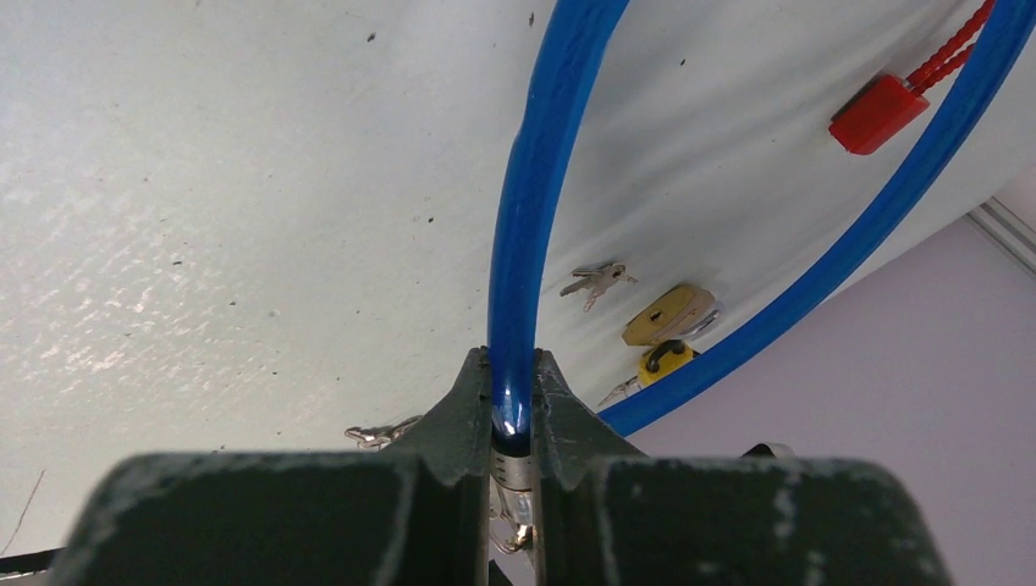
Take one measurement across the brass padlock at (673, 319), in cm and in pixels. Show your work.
Physical span ≈ 5.8 cm
Edges: (640, 345), (709, 293)
Apparent span = √((709 − 640)² + (345 − 293)²) = 86 px
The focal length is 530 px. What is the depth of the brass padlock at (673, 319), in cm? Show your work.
Depth = focal length × physical span / apparent span = 530 × 5.8 / 86 = 35.7 cm
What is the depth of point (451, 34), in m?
0.113
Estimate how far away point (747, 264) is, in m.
0.378
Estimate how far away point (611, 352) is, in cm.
39.9
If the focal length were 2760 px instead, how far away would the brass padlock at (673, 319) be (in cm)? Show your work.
Depth = focal length × physical span / apparent span = 2760 × 5.8 / 86 = 186.1 cm
